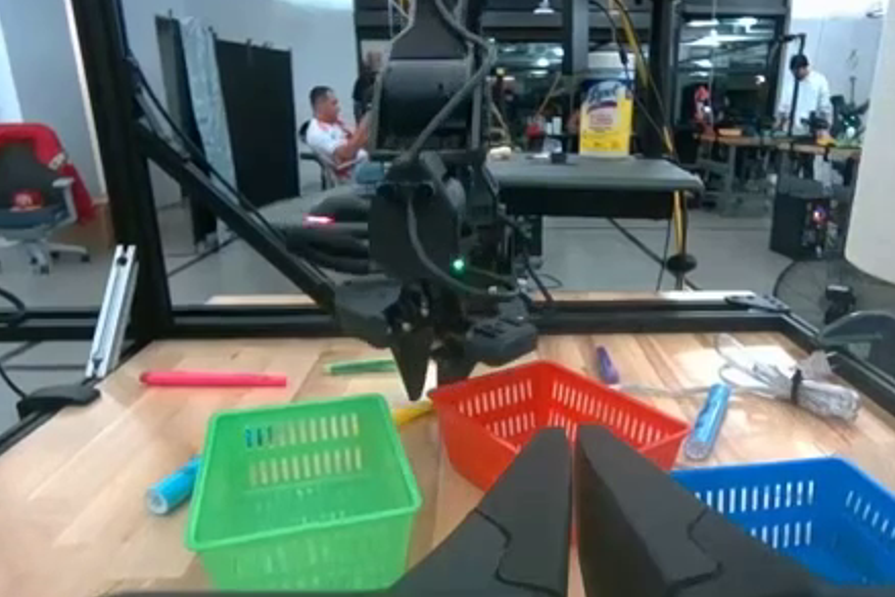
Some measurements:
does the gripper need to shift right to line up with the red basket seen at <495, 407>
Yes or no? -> No
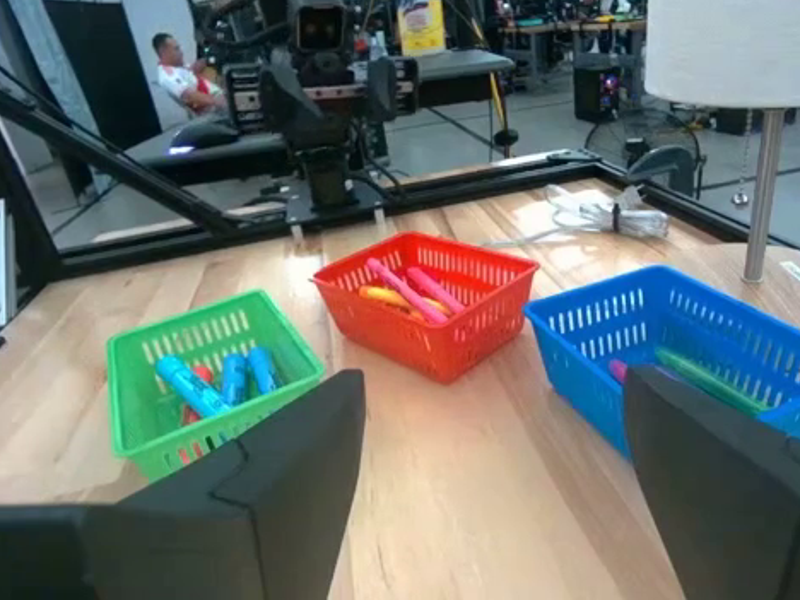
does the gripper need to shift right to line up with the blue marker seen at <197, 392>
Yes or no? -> No
